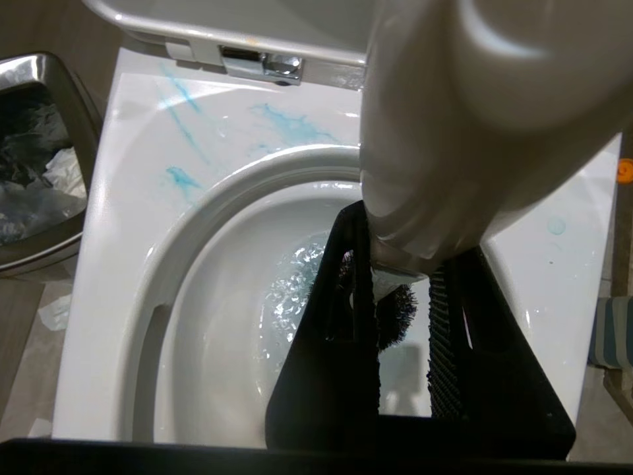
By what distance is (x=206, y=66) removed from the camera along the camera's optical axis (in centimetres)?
33.3

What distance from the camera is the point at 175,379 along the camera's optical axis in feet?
1.197

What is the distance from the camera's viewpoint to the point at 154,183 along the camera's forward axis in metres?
0.322

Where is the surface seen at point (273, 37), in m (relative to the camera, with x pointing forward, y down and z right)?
(0.285, -0.133, -0.028)

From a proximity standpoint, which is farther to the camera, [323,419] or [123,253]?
[123,253]

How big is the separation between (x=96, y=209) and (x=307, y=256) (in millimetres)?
207

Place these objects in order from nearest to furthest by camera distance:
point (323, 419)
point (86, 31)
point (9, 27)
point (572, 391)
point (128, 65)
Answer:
point (323, 419) → point (572, 391) → point (128, 65) → point (9, 27) → point (86, 31)

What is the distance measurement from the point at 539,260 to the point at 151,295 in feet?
0.939

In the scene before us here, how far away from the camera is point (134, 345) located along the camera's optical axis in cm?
31.3

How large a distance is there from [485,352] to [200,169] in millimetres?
280

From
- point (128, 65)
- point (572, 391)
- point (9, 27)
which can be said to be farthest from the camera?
point (9, 27)

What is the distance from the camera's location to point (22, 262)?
0.450 metres

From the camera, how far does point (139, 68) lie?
1.100ft

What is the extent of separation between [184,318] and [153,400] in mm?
68

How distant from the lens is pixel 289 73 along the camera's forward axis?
0.319 metres

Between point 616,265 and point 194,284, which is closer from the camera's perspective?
point 194,284

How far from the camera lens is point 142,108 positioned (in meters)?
0.331

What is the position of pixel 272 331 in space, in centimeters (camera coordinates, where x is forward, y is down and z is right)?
(44.8, 9.7, -4.5)

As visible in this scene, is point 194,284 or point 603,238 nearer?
point 603,238

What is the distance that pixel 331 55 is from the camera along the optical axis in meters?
0.288

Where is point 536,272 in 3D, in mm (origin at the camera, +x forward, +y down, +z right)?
(299, 25, 162)

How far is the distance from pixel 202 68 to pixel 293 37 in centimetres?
8.8

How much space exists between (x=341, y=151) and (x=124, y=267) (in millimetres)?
177
